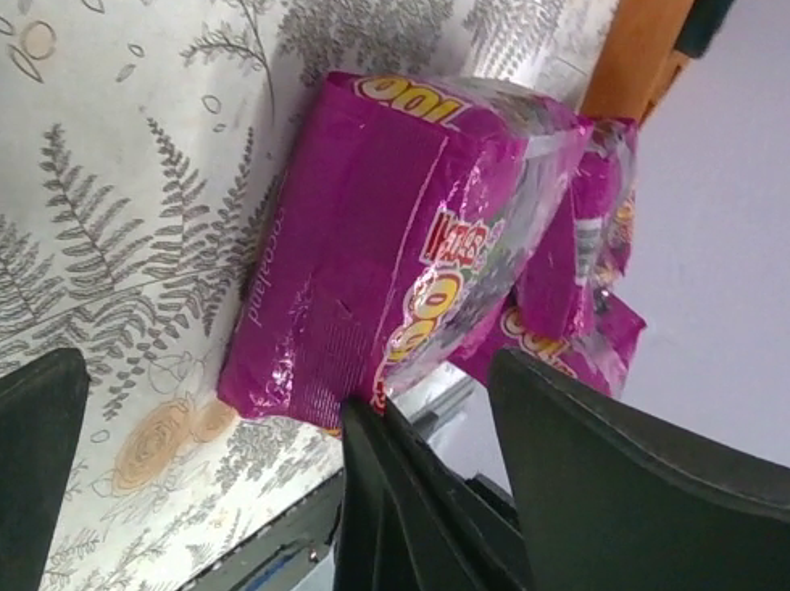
Operator: Say whether the purple grape candy bag seen at 389,261 is less than 10 centimetres from the pincer tips.
Robot: yes
